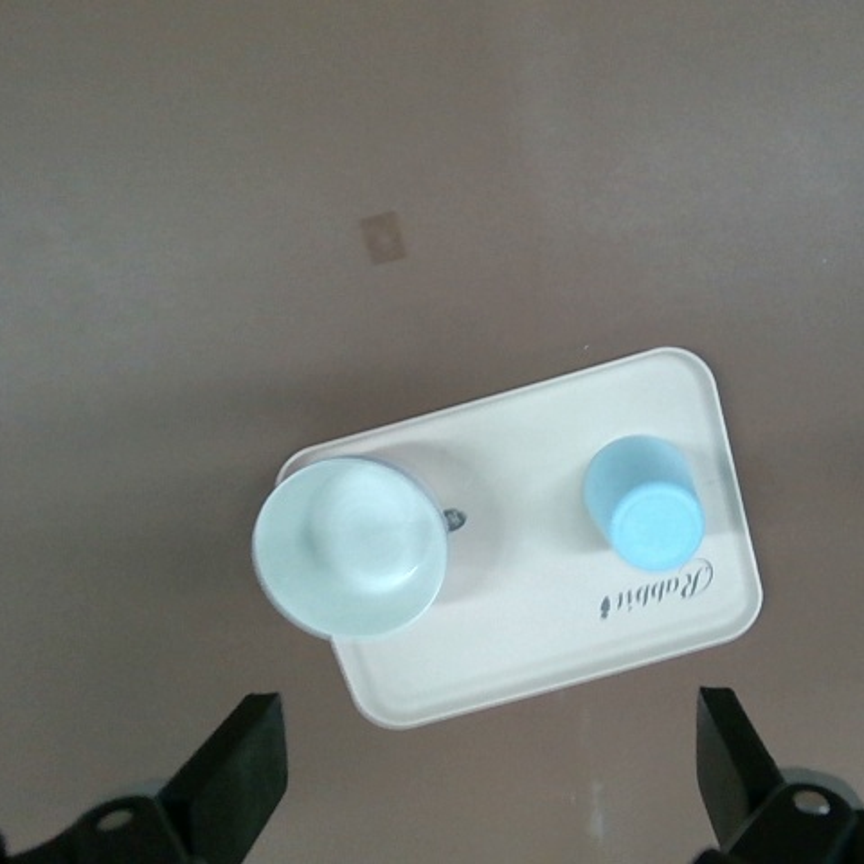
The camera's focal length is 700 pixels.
Prompt: Determine the left-right offset of the light blue cup from the fingertips.
A. right: 6.9cm
B. left: 6.9cm
Response: A

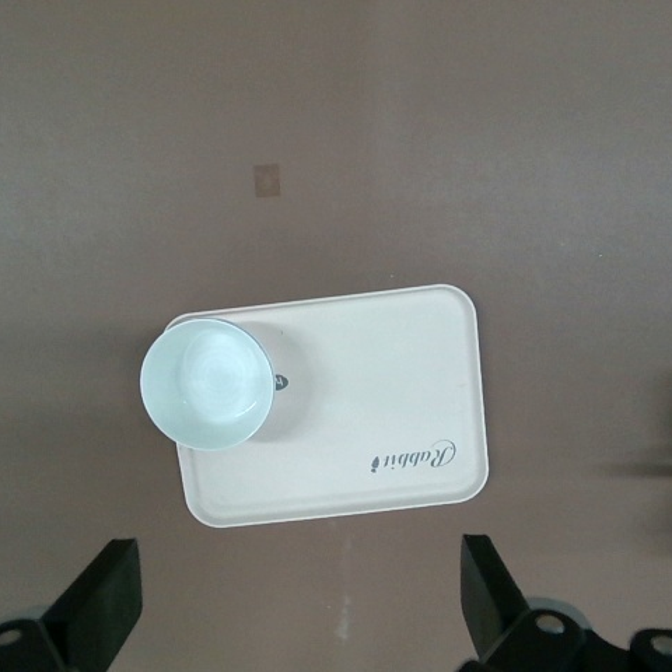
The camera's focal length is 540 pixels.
Prompt: Determine the left-right offset of the white cup at (210, 381) from the fingertips.
A. left: 11.2cm
B. right: 11.2cm
Response: A

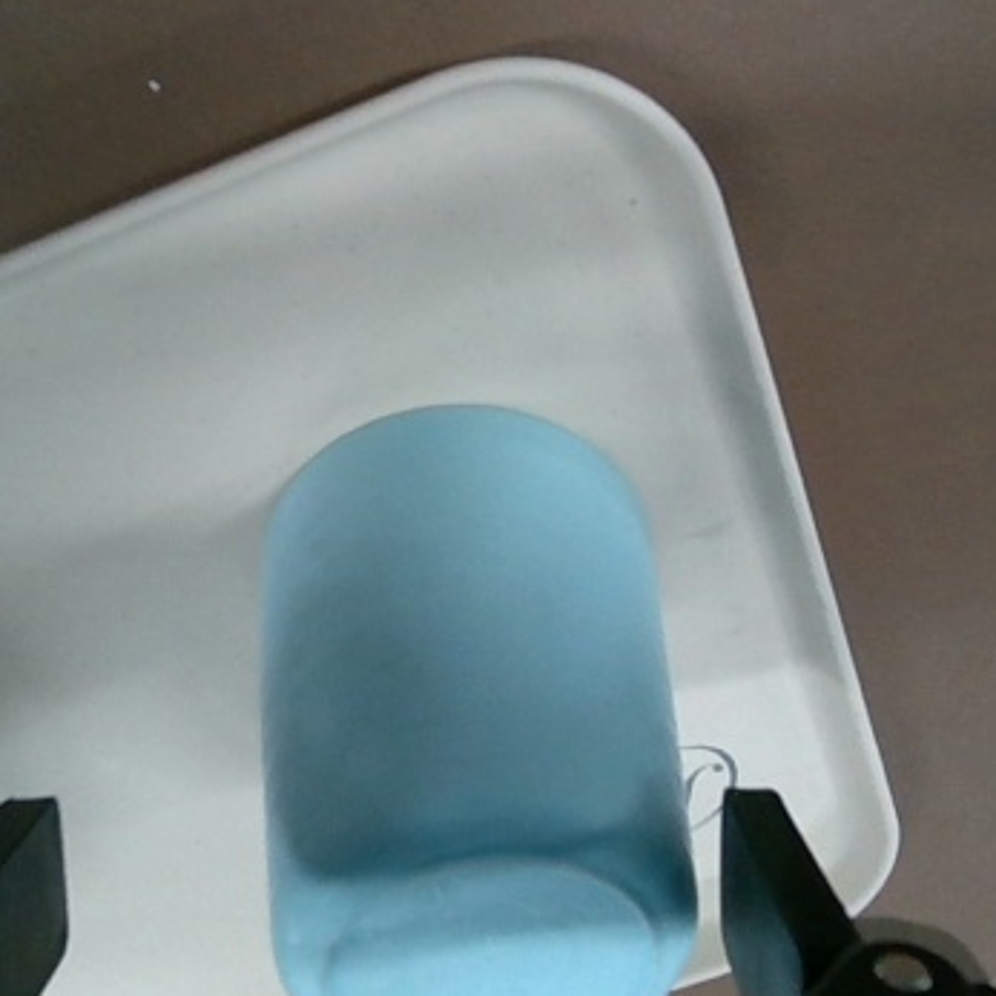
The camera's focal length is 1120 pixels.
Prompt: Determine the left-right offset of the light blue cup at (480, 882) from the fingertips.
Response: right: 1.2cm

